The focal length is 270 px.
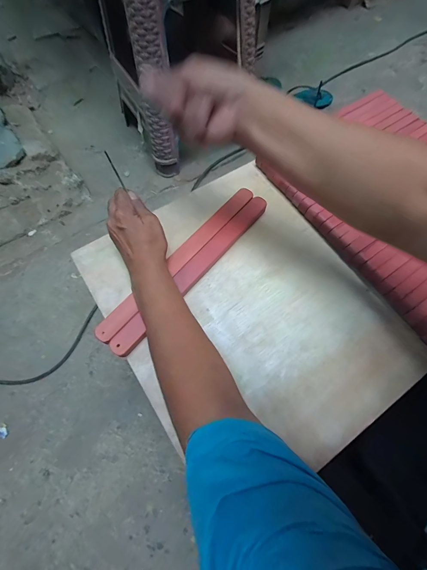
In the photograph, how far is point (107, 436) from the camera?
0.592m

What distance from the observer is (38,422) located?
1.982ft

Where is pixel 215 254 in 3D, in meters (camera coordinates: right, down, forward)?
(0.003, -0.044, 0.399)

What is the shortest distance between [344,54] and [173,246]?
4.354 feet

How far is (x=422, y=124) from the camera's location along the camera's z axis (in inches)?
19.11

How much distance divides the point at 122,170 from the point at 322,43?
1035 mm

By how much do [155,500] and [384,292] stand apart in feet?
1.908

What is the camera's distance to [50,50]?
3.708 ft

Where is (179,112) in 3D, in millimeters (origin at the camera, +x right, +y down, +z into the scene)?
(-34, -173, 275)

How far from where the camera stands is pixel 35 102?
1.034m

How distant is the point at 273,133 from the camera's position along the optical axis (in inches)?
10.38

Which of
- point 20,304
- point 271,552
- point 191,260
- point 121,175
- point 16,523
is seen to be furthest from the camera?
point 121,175

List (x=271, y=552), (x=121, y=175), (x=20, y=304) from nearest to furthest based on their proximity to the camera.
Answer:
1. (x=271, y=552)
2. (x=20, y=304)
3. (x=121, y=175)

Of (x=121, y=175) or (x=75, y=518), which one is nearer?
(x=75, y=518)

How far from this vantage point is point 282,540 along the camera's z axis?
0.466 ft

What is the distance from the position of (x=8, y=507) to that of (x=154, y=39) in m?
1.001

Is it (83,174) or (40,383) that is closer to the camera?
(40,383)

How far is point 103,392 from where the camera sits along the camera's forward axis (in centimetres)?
62.3

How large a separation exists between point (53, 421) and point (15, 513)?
0.534 feet

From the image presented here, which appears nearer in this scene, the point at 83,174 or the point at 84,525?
the point at 84,525

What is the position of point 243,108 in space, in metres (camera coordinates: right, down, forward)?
(0.029, -0.168, 0.262)

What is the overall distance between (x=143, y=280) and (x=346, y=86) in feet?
4.027

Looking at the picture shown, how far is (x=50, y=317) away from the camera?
0.690m
